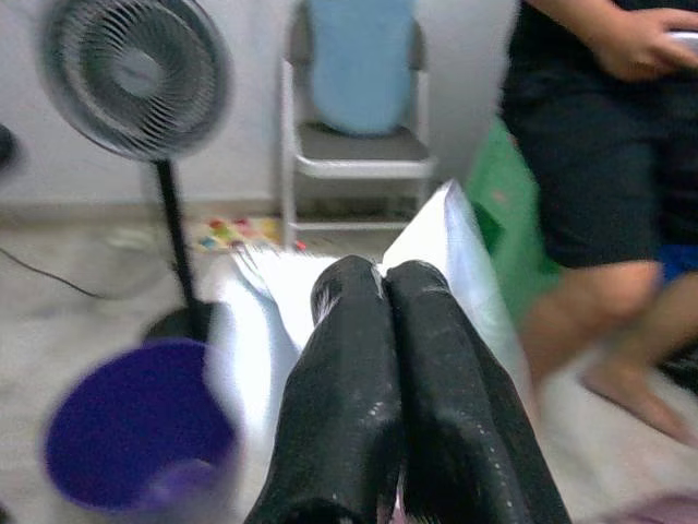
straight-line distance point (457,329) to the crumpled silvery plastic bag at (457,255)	6 centimetres
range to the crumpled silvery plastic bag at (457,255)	13 centimetres
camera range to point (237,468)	66 centimetres
